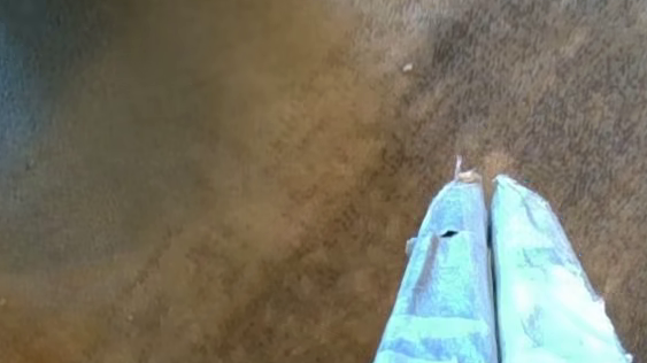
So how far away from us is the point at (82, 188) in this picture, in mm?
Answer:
583mm
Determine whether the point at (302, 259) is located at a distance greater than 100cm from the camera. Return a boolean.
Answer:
False
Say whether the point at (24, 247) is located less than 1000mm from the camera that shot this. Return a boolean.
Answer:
True
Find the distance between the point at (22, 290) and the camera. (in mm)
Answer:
586mm
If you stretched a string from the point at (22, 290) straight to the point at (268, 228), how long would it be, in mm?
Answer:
192mm
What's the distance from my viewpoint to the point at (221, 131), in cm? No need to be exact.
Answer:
57cm
